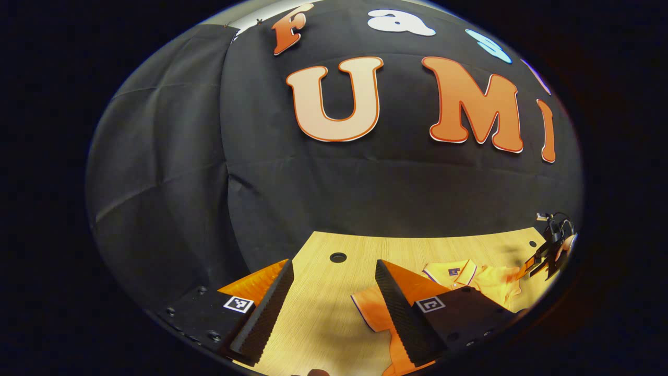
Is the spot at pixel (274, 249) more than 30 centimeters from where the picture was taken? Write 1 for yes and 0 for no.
1

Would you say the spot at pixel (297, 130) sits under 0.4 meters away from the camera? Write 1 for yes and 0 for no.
0

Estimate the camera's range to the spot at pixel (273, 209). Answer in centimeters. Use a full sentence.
The distance from the camera to the spot at pixel (273, 209) is 61.8 centimeters.

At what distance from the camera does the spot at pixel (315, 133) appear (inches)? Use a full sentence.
The range from the camera to the spot at pixel (315, 133) is 20.7 inches.

